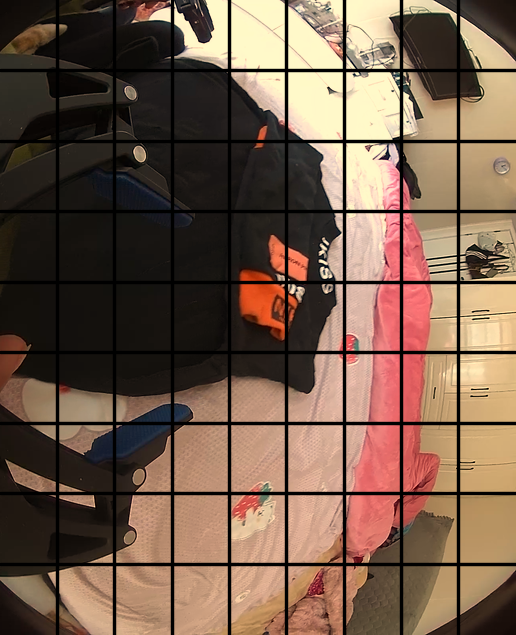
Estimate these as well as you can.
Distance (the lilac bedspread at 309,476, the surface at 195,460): 0.229 meters
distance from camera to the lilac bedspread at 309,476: 0.321 meters
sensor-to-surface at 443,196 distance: 1.980 meters
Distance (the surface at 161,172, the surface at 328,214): 0.297 meters
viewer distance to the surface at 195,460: 0.190 meters
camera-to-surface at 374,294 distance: 0.566 meters
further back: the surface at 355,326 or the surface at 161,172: The surface at 355,326
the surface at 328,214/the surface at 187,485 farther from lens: The surface at 328,214
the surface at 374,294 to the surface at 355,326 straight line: 0.168 meters
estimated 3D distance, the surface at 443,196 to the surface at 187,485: 3.324 meters
